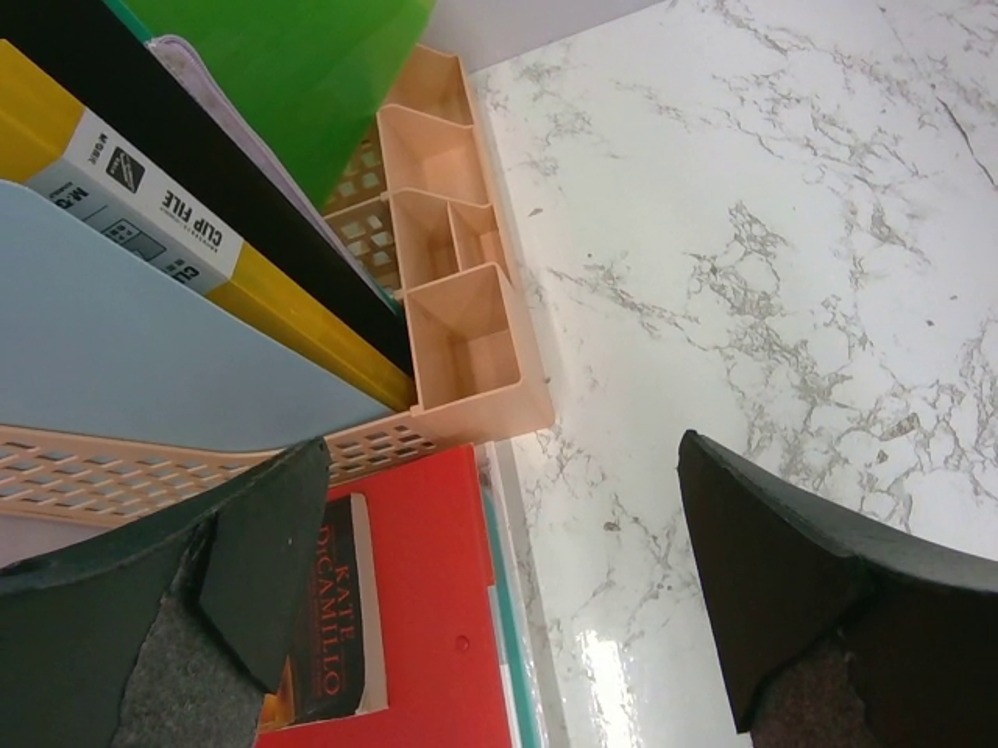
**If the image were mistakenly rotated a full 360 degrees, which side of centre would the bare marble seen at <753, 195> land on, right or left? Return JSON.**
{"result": "right"}

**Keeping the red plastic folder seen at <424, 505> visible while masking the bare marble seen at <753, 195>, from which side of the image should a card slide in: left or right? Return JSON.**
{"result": "right"}

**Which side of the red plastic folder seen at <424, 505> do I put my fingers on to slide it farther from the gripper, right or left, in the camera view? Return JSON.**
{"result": "right"}

